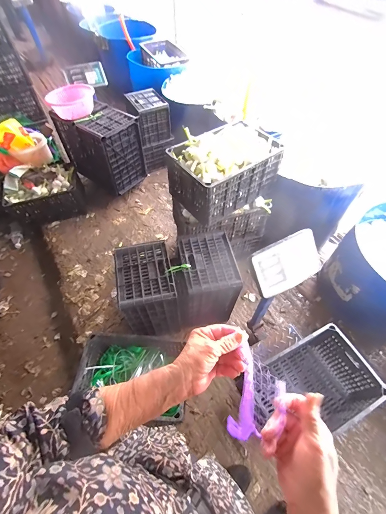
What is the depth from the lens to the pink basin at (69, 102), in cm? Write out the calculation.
Edge pixels: (44, 101), (93, 101)
Actual span across the line of sight ~ 28.5 cm
Span in pixels = 93 - 44 = 49 px
Focal length ~ 260 px
Depth = focal length * actual span / span in pixels = 260 * 28.5 / 49 = 151.2 cm
